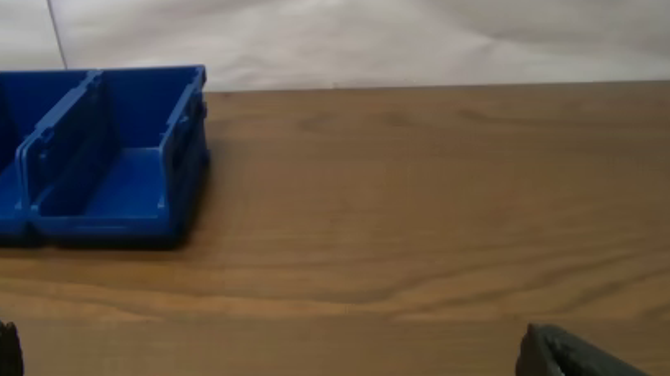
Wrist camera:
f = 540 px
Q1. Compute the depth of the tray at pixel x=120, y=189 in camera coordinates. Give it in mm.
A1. Its depth is about 432 mm.

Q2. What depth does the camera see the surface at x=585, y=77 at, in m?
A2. About 0.616 m.

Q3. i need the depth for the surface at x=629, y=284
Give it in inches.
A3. Looks like 14.1 in.

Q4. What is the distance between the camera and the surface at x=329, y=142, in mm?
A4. About 509 mm from the camera.

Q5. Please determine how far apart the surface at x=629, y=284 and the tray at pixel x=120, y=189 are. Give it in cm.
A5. Looks like 37.3 cm.

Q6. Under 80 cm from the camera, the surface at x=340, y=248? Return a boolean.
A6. True

